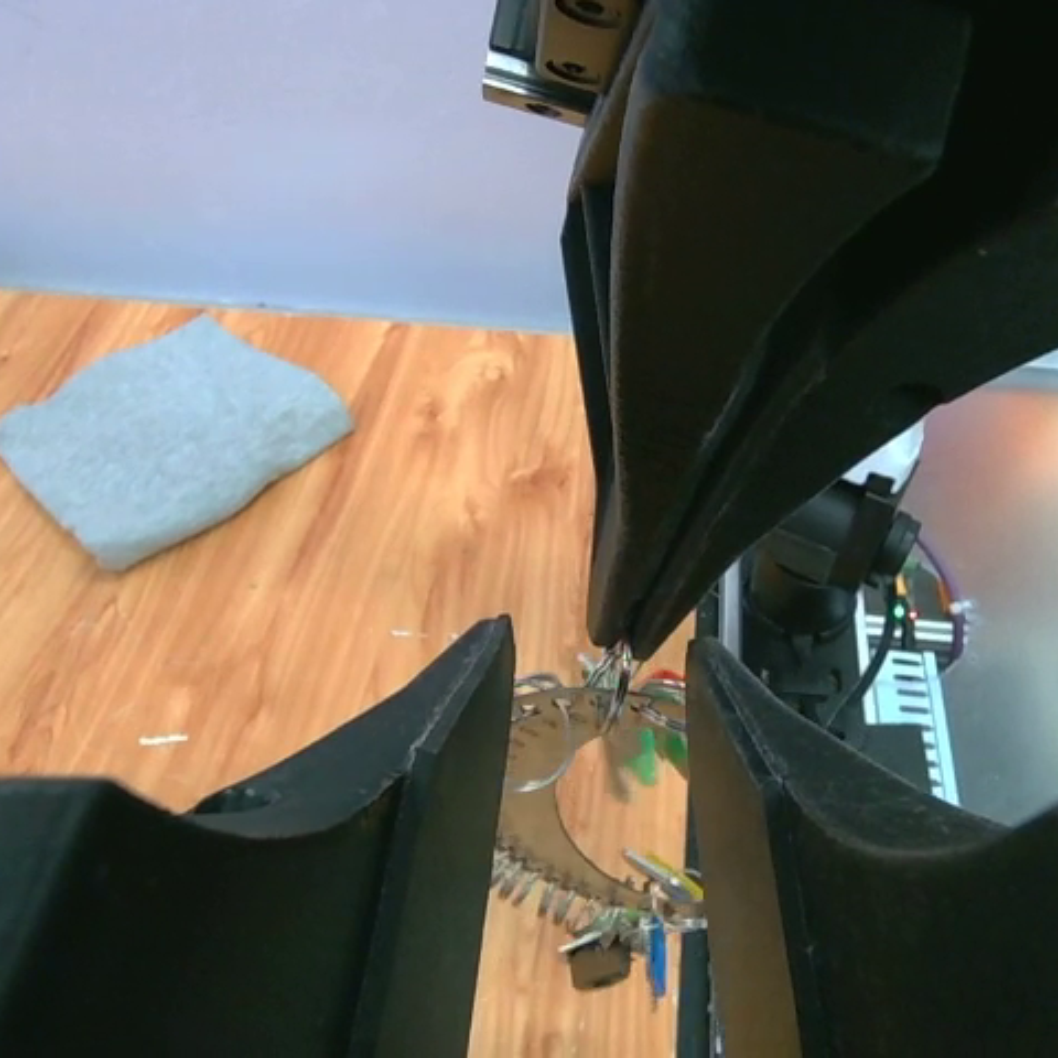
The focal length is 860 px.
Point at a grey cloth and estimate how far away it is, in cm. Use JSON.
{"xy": [175, 428], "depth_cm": 59.9}
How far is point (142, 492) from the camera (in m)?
0.561
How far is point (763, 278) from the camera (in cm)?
7.8
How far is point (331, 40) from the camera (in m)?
0.600
